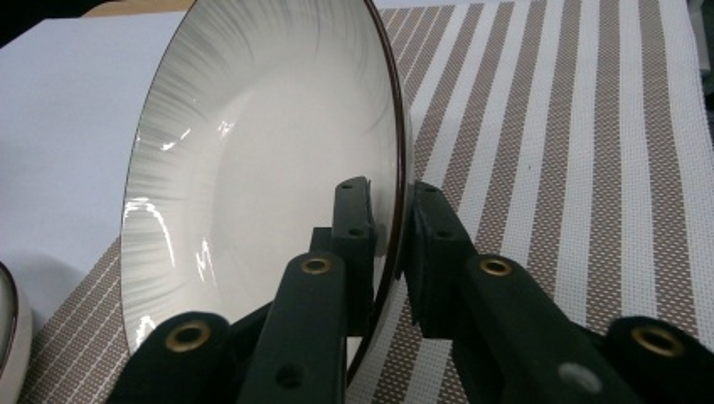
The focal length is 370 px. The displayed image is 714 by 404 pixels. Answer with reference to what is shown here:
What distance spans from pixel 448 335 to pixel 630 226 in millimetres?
122

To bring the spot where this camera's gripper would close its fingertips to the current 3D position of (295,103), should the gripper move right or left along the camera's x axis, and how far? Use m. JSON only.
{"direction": "left", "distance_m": 0.035}

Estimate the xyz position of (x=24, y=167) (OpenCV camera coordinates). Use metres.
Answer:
(-0.282, -0.029, 0.309)

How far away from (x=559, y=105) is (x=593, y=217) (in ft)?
0.249

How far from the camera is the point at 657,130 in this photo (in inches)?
7.04

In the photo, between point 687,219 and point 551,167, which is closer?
point 687,219

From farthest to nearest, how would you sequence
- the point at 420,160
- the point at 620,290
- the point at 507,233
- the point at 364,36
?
the point at 420,160, the point at 507,233, the point at 620,290, the point at 364,36

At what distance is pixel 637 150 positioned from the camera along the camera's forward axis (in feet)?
0.572

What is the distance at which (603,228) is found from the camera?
15.5 cm

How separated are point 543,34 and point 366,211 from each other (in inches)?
9.13

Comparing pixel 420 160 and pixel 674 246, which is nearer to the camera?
pixel 674 246

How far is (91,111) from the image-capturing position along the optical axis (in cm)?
34.4

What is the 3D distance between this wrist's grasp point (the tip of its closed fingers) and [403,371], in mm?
66

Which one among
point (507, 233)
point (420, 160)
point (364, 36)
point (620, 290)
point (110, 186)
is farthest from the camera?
point (110, 186)

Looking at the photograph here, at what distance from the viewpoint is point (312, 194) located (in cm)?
14.7

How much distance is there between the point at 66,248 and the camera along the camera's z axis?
0.769 feet

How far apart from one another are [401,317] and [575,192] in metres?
0.099

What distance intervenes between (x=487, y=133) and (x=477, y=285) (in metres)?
0.157

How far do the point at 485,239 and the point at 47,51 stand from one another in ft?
1.966

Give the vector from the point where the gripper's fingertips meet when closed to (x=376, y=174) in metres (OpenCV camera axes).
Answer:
(-0.003, -0.015, 0.001)

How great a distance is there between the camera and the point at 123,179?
26.5 cm

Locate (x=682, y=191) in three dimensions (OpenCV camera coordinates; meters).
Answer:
(0.141, -0.005, 0.157)

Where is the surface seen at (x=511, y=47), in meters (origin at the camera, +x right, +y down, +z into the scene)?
(0.104, -0.103, 0.245)

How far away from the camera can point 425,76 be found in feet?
0.814

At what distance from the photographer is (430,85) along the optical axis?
242 mm

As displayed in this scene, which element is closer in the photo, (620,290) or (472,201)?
(620,290)

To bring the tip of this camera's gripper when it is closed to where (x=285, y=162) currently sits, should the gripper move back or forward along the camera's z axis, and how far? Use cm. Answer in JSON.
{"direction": "forward", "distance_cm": 4.9}
